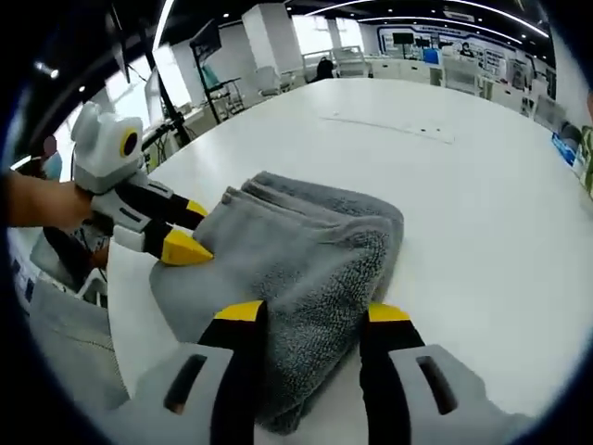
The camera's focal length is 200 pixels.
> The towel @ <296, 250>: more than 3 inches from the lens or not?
yes
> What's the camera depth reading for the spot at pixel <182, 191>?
12.7 inches from the camera.
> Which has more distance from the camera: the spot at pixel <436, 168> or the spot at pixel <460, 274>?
My answer is the spot at pixel <436, 168>.
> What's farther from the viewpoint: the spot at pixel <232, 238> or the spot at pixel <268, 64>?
It would be the spot at pixel <268, 64>.
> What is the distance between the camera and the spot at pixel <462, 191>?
Roughly 6.8 inches.
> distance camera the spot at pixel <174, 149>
Depth: 75.5 inches.
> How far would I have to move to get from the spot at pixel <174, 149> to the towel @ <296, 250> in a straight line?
I'd say 100.8 inches.
